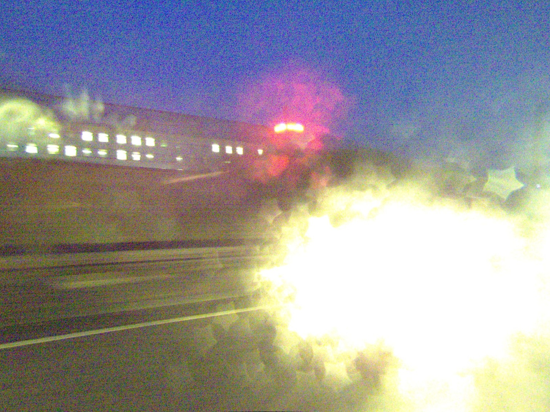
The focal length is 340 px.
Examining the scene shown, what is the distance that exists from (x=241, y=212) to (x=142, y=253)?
2562 mm

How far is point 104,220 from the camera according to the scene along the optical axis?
6057 mm

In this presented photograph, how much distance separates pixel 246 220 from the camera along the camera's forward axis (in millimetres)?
7565

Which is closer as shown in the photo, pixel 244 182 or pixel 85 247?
pixel 85 247

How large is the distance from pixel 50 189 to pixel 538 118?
27.1 m

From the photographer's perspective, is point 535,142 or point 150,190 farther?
point 535,142

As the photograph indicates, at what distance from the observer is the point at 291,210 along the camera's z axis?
26.9 feet

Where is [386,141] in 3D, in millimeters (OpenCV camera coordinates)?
(3058, -1708, 9372)

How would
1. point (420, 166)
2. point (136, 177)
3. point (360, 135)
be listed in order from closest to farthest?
point (136, 177)
point (360, 135)
point (420, 166)

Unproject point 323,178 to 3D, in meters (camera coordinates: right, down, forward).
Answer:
(1.23, -0.69, 8.72)

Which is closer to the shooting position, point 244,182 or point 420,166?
point 244,182

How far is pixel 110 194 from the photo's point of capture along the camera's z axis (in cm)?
606

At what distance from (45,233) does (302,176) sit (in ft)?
17.7

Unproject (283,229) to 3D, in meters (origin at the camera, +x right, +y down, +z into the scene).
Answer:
(0.20, 0.53, 8.12)

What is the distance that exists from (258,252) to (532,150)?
23.6m

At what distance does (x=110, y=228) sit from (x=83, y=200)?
0.64 metres

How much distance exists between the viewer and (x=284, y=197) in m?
8.09

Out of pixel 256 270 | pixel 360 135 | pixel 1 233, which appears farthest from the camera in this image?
pixel 360 135

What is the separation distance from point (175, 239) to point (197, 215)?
2.13 ft

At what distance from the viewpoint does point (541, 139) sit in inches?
874

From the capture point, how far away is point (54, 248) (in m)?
5.63

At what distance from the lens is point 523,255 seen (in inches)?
171

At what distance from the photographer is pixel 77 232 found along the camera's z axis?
581 cm
